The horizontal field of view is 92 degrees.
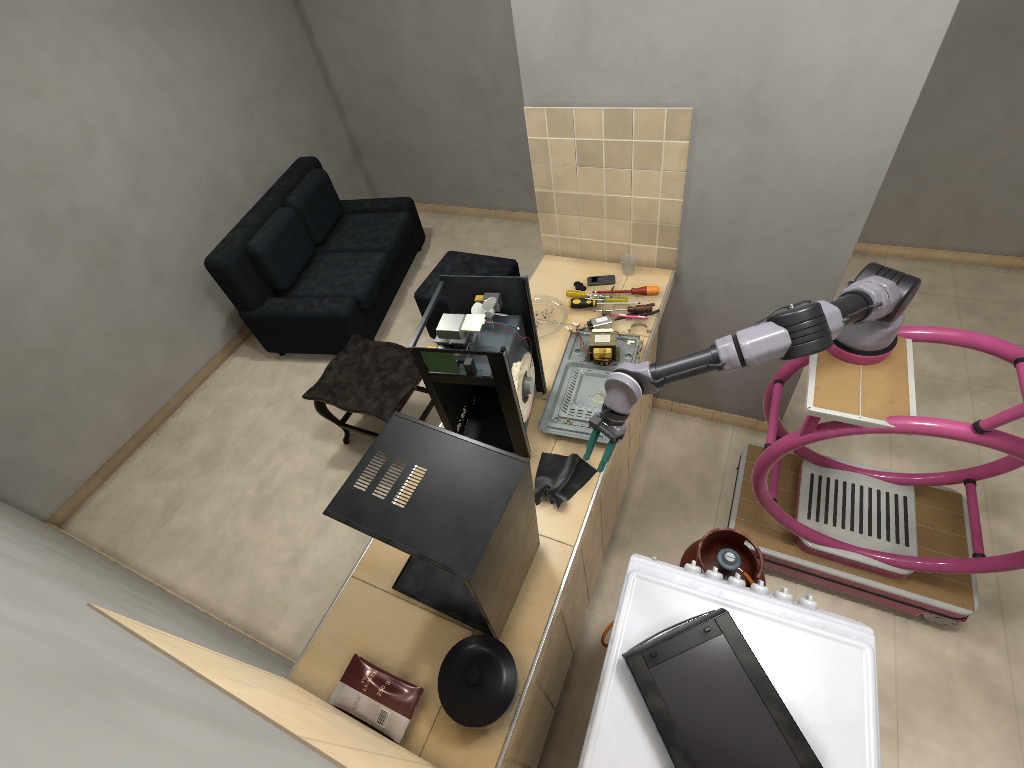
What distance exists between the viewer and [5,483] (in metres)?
2.504

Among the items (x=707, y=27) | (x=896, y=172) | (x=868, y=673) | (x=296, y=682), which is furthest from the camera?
(x=896, y=172)

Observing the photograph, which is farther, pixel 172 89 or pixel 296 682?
pixel 172 89

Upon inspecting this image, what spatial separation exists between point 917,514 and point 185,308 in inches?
155.16

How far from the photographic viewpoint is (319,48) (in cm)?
357.7

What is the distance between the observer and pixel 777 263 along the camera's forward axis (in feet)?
5.770

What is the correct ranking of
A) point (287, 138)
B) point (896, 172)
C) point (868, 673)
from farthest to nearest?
point (287, 138)
point (896, 172)
point (868, 673)

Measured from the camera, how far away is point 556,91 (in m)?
1.621

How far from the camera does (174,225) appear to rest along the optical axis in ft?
9.761

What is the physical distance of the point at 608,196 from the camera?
182.1 cm

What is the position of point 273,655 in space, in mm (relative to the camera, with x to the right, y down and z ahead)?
(-909, 1035, 1893)

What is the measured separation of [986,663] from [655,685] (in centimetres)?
153.5

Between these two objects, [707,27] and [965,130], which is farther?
[965,130]

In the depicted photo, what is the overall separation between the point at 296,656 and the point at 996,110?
4.080 metres

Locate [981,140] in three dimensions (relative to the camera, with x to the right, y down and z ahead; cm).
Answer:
(235.0, -121.9, 248.6)

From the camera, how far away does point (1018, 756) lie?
1.561 metres

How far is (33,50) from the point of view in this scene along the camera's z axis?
226.4 centimetres

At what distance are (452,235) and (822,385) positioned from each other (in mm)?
3207

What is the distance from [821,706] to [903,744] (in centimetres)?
100.5

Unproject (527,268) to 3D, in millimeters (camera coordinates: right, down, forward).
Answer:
(112, -834, 3585)

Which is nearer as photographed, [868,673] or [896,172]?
[868,673]

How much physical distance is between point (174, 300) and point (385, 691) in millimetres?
2916

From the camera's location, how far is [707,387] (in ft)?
7.764
